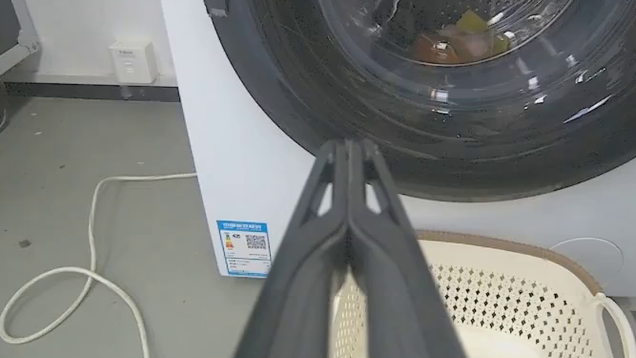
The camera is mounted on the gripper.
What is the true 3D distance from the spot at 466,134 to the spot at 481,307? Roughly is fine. roughly 274 mm
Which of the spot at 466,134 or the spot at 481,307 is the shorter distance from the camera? the spot at 466,134
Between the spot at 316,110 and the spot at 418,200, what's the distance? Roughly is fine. roughly 187 mm
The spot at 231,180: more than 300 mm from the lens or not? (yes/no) yes
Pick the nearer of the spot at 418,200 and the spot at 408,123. the spot at 408,123
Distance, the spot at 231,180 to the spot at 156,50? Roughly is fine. roughly 686 mm
